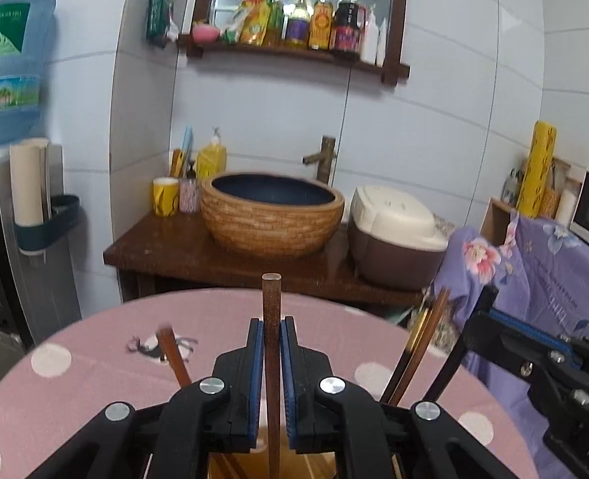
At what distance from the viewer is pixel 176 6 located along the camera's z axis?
71.8 cm

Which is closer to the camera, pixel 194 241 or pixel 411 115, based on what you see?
pixel 194 241

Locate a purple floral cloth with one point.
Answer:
(572,272)

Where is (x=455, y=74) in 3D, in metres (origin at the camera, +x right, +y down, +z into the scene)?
(0.604, -0.607, 0.899)

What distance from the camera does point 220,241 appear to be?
2.402ft

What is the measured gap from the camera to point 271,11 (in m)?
0.752

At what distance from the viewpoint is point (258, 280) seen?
0.658 meters

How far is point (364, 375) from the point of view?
43.1 centimetres

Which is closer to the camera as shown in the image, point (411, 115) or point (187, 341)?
point (187, 341)

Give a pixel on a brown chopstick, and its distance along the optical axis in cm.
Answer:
(271, 298), 11.4 cm

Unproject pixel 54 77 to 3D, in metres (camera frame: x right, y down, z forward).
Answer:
(-0.593, -0.420, 0.512)

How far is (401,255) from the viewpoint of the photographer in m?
0.623

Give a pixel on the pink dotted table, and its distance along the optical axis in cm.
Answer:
(97,378), 32.2 cm

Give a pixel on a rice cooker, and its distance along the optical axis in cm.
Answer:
(397, 232), 60.9 cm

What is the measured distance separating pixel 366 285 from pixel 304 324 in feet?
0.724

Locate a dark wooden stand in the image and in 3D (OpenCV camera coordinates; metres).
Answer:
[172, 247], at (-0.299, 0.018, 0.711)

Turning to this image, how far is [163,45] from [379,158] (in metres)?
0.790

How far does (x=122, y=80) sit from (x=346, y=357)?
0.767m

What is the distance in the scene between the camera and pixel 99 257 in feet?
2.331

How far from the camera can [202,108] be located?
94.3 centimetres

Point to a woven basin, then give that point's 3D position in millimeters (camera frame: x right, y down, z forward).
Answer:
[272, 217], at (-46, -47, 648)

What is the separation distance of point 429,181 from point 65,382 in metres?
1.199

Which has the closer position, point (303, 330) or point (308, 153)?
point (303, 330)
